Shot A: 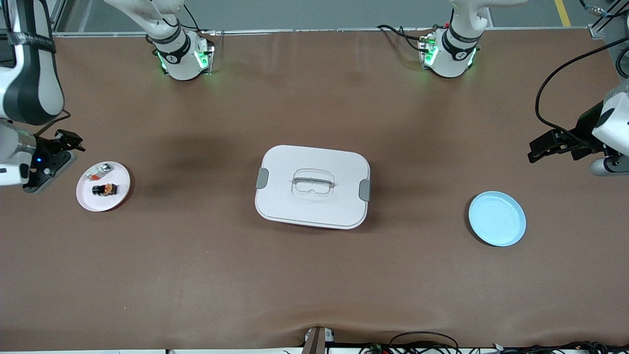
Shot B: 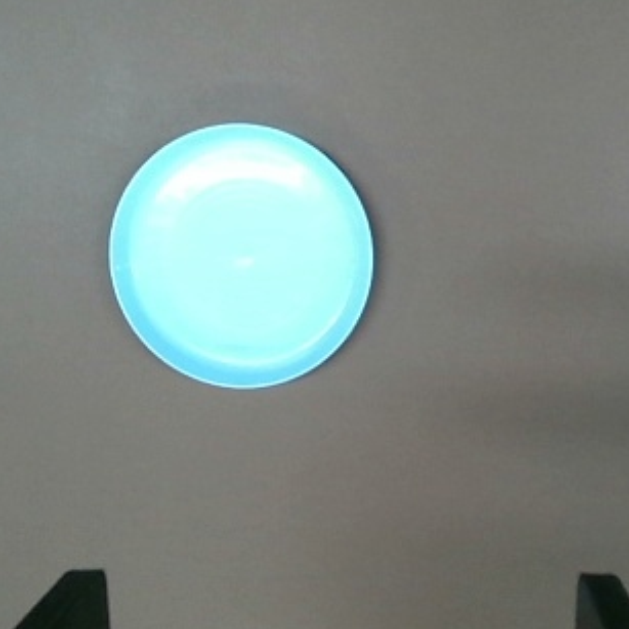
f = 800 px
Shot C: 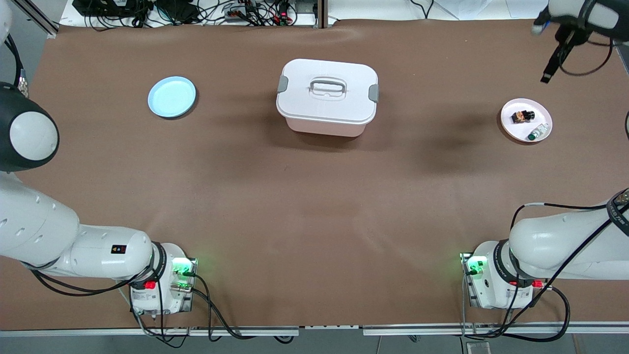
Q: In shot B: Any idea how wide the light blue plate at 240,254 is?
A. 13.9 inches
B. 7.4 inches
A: B.
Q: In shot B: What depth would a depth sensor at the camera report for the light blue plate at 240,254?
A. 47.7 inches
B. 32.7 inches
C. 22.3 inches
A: C.
